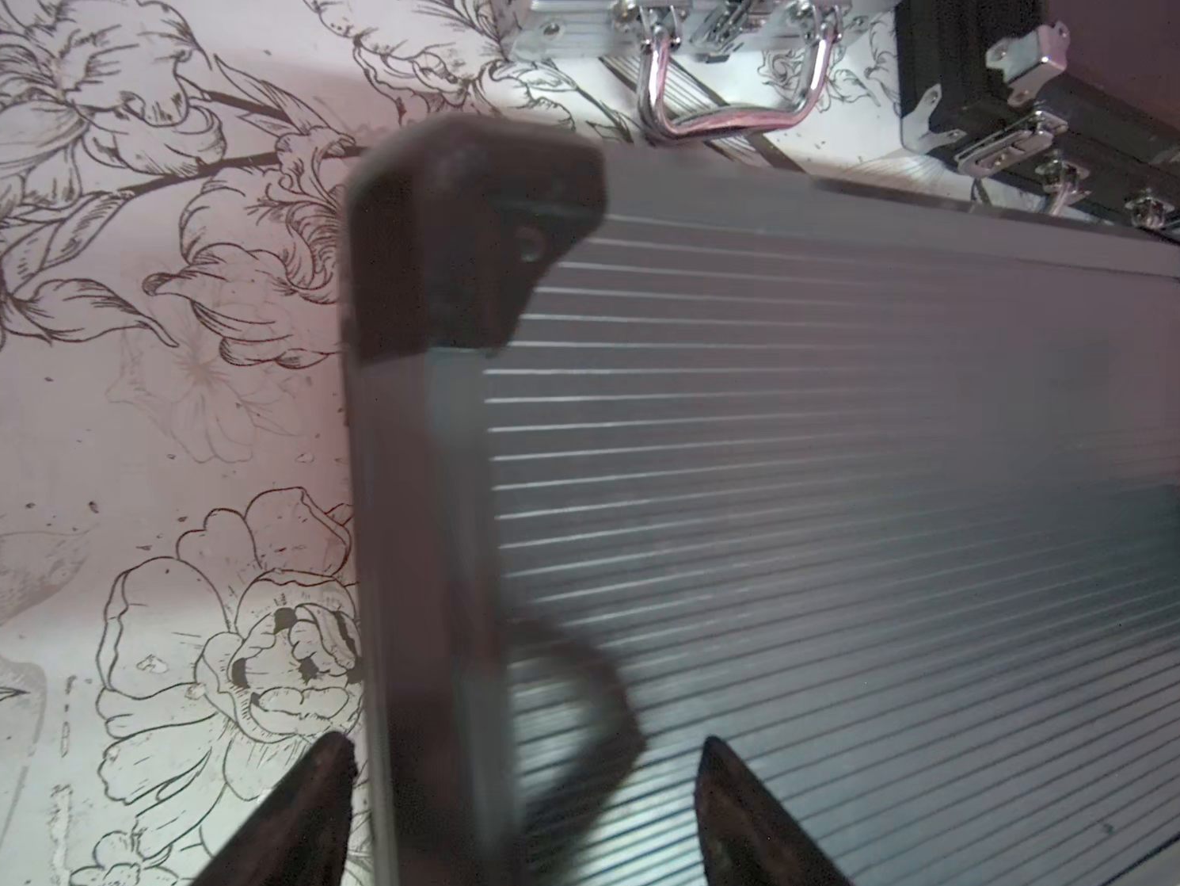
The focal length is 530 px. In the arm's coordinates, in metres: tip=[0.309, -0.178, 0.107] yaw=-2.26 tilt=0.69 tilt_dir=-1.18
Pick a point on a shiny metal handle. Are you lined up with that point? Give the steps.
Shiny metal handle: pixel (728, 121)
Where the gripper would land, going straight down: (425, 656)
Error right in the picture ~ 0.129 m
Error up in the picture ~ 0.211 m
Picture right, in the arm's axes = (cos(yaw), sin(yaw)) = (cos(-2.26), sin(-2.26)) = (-0.636, -0.772)
Picture up, in the arm's axes = (-sin(yaw), cos(yaw)) = (0.772, -0.636)
Move = error right * picture right + error up * picture up = 0.129 * (-0.636, -0.772) + 0.211 * (0.772, -0.636) = (0.081, -0.234) m
Goal = tip + move = (0.309, -0.178) + (0.081, -0.234) = (0.390, -0.412) m
Length of the move = sqrt(0.081**2 + (-0.234)**2) = 0.248 m
Lined up (within 0.02 m)? 0.248 >= 0.02, so no
